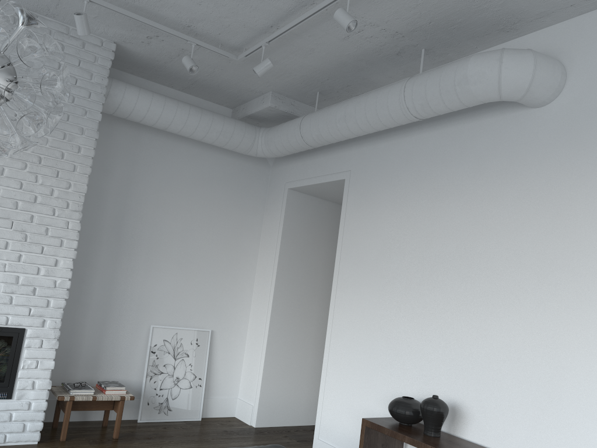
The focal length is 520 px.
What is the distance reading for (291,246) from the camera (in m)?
5.47

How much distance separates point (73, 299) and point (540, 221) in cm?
383

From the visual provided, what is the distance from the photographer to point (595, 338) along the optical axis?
8.86ft

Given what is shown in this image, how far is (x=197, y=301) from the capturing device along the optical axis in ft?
17.3

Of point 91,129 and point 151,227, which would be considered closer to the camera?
point 91,129

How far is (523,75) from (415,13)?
797mm

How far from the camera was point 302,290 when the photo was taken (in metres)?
5.53

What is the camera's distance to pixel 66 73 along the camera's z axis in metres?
1.85

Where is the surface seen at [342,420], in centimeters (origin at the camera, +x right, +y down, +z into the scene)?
(35, 157, 413)

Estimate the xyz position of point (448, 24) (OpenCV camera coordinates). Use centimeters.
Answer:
(98, -131, 339)

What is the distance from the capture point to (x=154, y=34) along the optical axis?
408 cm

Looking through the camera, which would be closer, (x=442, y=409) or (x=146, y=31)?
(x=442, y=409)

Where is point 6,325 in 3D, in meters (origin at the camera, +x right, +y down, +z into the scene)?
(-2.14, 0.75, 3.79)

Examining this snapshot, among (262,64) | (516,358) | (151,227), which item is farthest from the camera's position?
(151,227)

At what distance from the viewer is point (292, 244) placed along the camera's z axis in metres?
5.48

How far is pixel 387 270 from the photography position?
159 inches

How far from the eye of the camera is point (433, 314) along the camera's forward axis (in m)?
3.59

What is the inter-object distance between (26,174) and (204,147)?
6.17 feet

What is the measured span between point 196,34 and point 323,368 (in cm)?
292

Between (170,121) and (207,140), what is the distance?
421mm

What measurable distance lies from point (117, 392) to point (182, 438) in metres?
0.70

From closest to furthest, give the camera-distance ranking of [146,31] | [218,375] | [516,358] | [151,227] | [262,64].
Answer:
[516,358]
[262,64]
[146,31]
[151,227]
[218,375]

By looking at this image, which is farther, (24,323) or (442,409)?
(24,323)
